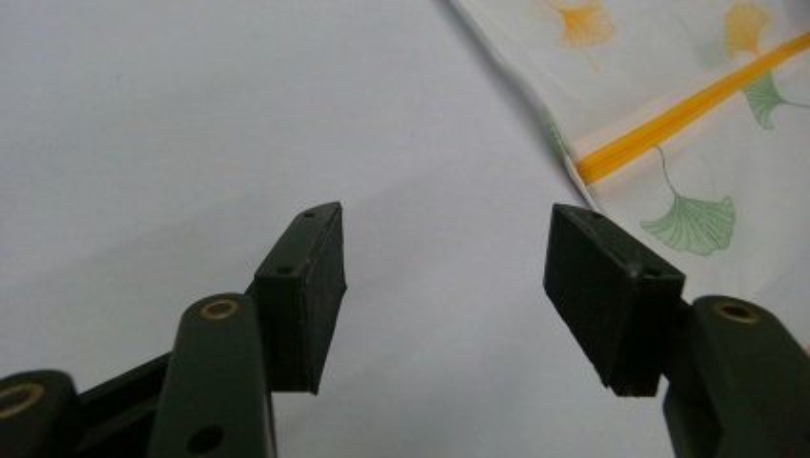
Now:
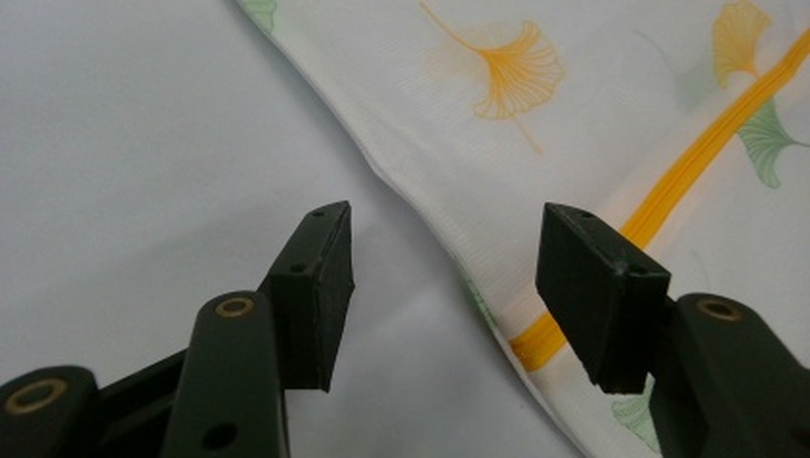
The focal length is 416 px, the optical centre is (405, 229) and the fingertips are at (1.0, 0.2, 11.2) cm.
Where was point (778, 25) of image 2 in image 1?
[777, 23]
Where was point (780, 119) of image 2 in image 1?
[776, 86]
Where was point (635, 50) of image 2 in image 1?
[667, 25]
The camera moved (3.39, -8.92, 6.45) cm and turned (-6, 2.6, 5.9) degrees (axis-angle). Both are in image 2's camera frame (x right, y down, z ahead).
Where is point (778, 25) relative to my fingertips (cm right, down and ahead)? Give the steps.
In image 1: (777, 23)
Lens distortion: small
Corrected for the turn = (777, 23) rotated by (6, -2.6, -5.9) degrees = (741, -63)
Disparity in y = -63 - 25 = -88 px
Pixels from centre = -63 - 229 = -292 px
Depth = (focal length * move down - pixels from centre * move ahead) / disparity = (416 * (-8.92) - (-292) * 6.45) / (-88) = (-3710.72 - (-1883.4)) / (-88) = -1827.32 / (-88) = 20.8 cm
Right of the camera ≈ 18.8 cm
Down from the camera ≈ -10.3 cm
From the fingertips = (right, down, depth) - fingertips = (18.8, -10.3, 20.8) - (1.0, 0.2, 11.2) = (17.8, -10.5, 9.6) cm
Is that point where the fingertips would close? no
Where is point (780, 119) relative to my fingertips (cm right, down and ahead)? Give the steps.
In image 1: (776, 86)
Lens distortion: small
Corrected for the turn = (776, 86) rotated by (6, -2.6, -5.9) degrees = (741, 4)
Disparity in y = 4 - 119 = -115 px
Pixels from centre = 4 - 229 = -225 px
Depth = (focal length * move down - pixels from centre * move ahead) / disparity = (416 * (-8.92) - (-225) * 6.45) / (-115) = (-3710.72 - (-1451.25)) / (-115) = -2259.47 / (-115) = 19.6 cm
Right of the camera ≈ 17.8 cm
Down from the camera ≈ -5.3 cm
From the fingertips = (right, down, depth) - fingertips = (17.8, -5.3, 19.6) - (1.0, 0.2, 11.2) = (16.8, -5.5, 8.4) cm
Is that point where the fingertips would close? no
